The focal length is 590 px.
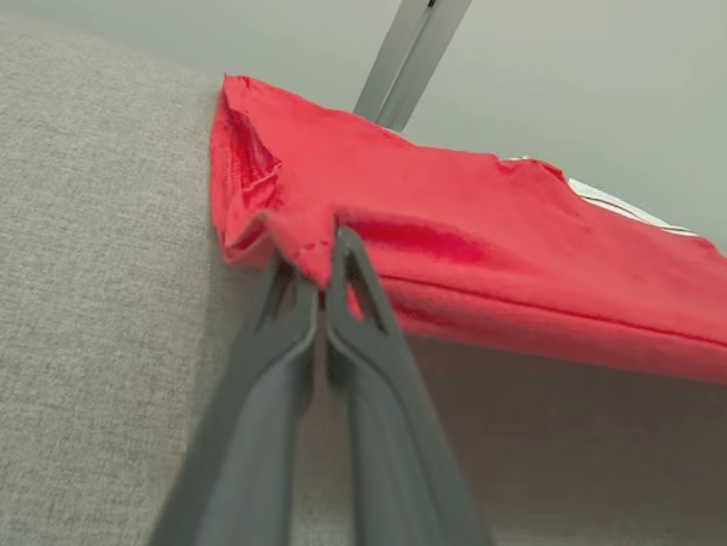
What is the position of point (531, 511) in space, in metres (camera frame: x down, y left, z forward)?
(0.084, -0.059, 0.222)

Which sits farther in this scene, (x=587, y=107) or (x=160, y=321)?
(x=587, y=107)

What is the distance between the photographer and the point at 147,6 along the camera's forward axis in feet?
2.025

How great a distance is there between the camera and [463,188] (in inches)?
14.17

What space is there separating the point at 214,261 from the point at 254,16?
19.77 inches

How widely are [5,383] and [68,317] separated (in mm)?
31

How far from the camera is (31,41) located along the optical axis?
322 mm

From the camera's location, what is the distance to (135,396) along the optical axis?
0.606 ft

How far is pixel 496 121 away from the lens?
772 millimetres

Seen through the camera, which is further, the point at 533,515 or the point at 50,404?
the point at 533,515

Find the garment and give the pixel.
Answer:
(518, 244)

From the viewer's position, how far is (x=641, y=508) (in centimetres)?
24.5

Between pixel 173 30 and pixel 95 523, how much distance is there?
2.019 feet

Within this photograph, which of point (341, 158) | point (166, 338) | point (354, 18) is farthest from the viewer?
point (354, 18)

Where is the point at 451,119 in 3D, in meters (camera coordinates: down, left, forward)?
(-0.204, -0.116, 0.764)

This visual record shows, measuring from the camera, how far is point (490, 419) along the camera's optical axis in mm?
243

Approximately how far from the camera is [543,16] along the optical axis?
685 millimetres

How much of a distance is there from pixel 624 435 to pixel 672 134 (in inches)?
26.75
